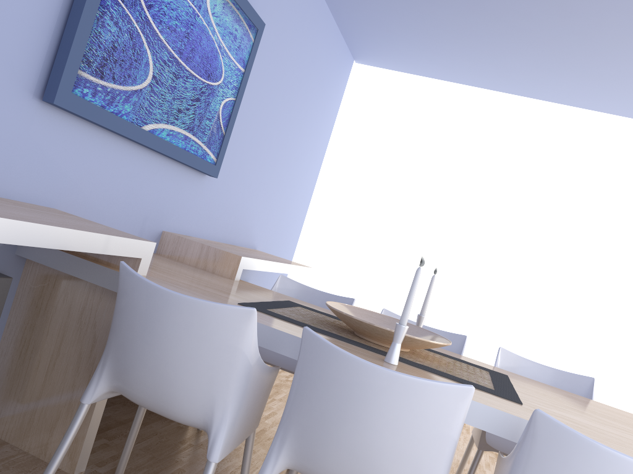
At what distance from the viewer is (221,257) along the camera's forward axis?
2.71 metres

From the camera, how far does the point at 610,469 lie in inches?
45.0

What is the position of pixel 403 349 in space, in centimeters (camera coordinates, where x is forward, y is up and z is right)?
(200, -41, 32)

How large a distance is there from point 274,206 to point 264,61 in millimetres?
1172

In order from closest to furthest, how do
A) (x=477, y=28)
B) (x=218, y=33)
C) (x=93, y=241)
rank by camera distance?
1. (x=93, y=241)
2. (x=218, y=33)
3. (x=477, y=28)

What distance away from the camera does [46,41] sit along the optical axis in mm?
1829

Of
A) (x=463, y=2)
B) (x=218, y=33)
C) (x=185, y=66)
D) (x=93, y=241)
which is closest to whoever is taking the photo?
(x=93, y=241)

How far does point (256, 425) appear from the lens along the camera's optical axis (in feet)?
5.73

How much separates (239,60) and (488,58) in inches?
81.2

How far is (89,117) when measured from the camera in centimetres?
201

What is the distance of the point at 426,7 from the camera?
3576mm

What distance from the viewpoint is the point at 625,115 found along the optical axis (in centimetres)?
430

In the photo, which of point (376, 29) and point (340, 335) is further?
point (376, 29)

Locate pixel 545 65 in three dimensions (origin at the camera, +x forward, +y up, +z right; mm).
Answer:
(3870, 1215, 1617)

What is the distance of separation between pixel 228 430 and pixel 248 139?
2.24 metres

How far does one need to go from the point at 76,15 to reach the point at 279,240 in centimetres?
276

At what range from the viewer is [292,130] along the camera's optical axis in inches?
159

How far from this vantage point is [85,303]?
1928mm

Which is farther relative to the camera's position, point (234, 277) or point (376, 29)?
point (376, 29)

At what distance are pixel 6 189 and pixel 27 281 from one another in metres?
0.36

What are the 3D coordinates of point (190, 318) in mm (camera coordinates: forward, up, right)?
(1436, -215, -331)

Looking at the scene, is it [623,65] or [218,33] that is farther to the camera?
[623,65]

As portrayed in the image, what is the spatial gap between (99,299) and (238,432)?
73 cm
